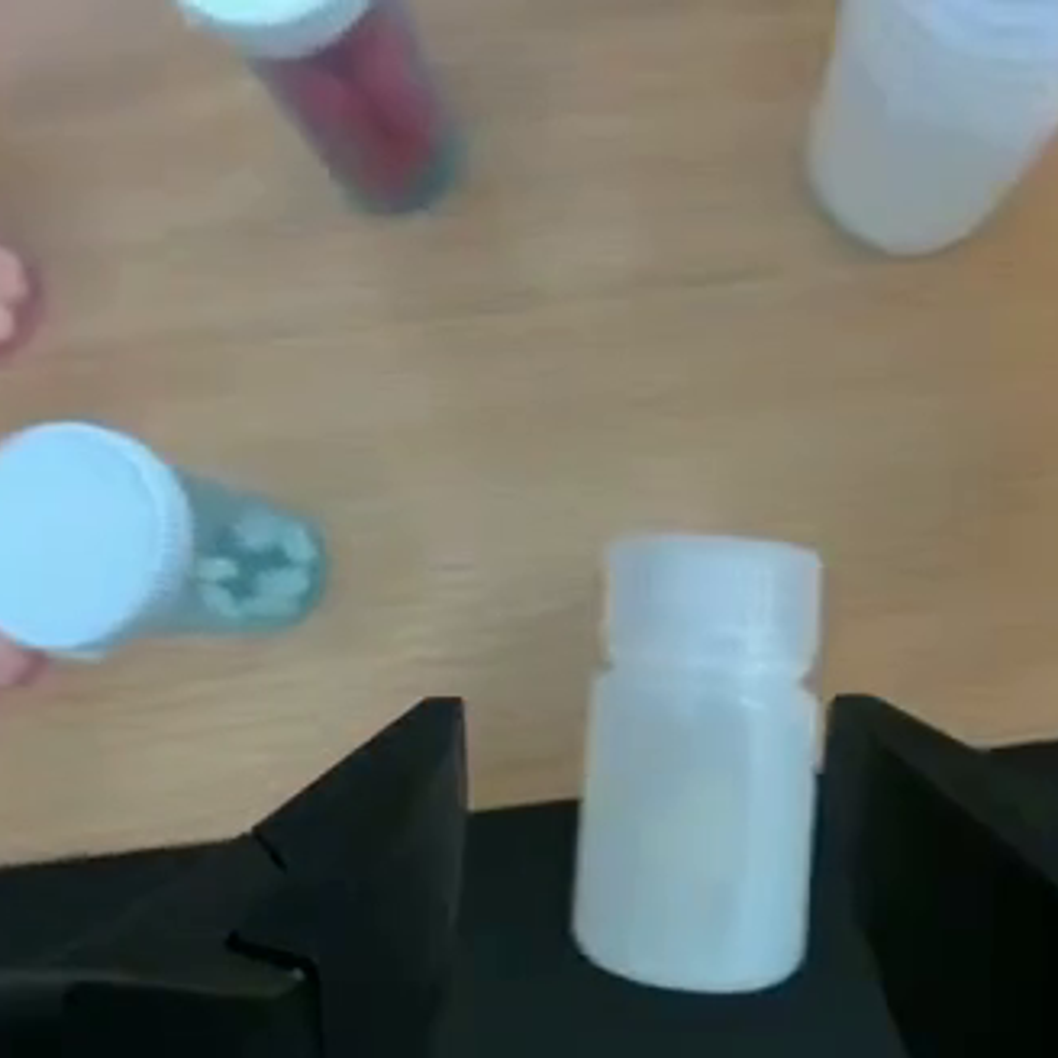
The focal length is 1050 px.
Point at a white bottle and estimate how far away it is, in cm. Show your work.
Pixel: (698, 759)
Edges: (684, 988), (718, 538)
Apparent size = √((718 − 684)² + (988 − 538)²) = 451 px
Physical size ≈ 6.1 cm
Depth = focal length × physical size ÷ apparent size = 1050 × 6.1 ÷ 451 = 14.2 cm
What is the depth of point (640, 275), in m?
0.18
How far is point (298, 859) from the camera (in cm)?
7.1
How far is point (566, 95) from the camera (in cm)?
18.0
